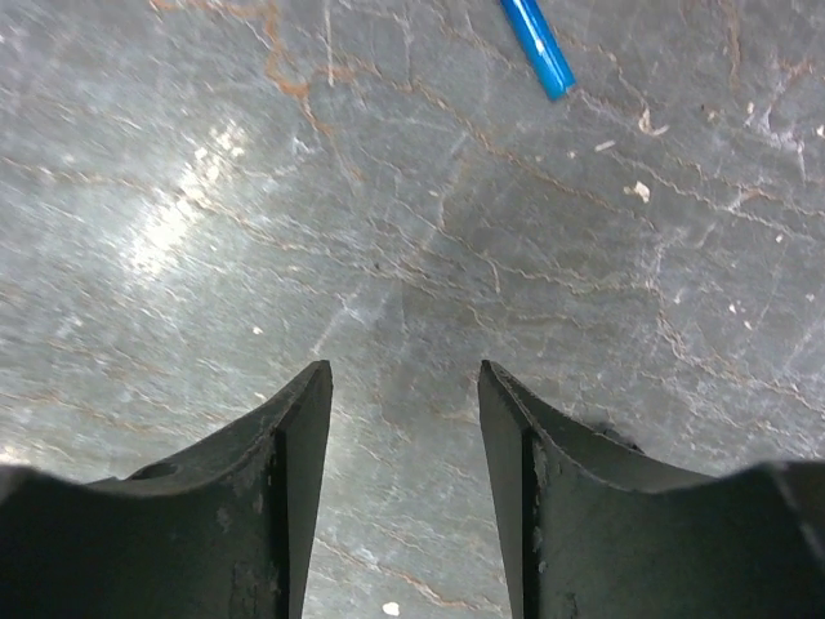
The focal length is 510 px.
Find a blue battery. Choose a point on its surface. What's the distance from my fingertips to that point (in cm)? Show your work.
Where the fingertips would meet: at (402, 372), depth ≈ 14.9 cm
Blue battery: at (536, 44), depth ≈ 16.9 cm
Forward = object depth - fingertip depth = 16.9 - 14.9 = 2.0 cm
Right of the fingertips ≈ 4.5 cm
Down from the fingertips ≈ -10.8 cm
Total distance = sqrt(forward^2 + right^2 + down^2) = sqrt(2.0^2 + 4.5^2 + (-10.8)^2) = 11.9 cm
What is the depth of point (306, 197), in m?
0.181
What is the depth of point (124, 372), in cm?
18.7
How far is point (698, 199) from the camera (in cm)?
19.5
